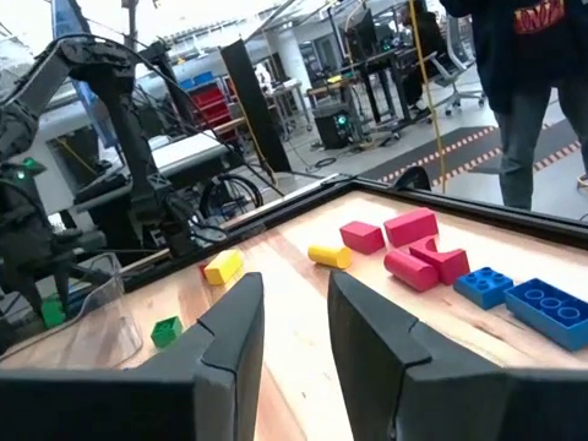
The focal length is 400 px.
Operator: Please state the horizontal and vertical adjustment that aligns the gripper's axis with the blue block seen at 562,317. Use cm. Digits only. Count right and up as positive.
Robot: [21.6, -11.1]
Operator: Compared with the jaws, is the red block seen at 415,273 on the left or the right?
Robot: right
Operator: Quick one: lateral offset from the jaws to the yellow block seen at 335,256 (cm)? Digits only. Positive means right.
Robot: 9.6
Operator: Is the yellow block seen at 335,256 beyond where the jaws end up after a 20 cm advance along their pointing direction?
Robot: yes
Operator: Tell me whether the jaws would still fall short of the red block seen at 415,273 once pushed 17 cm along their axis.
Robot: yes
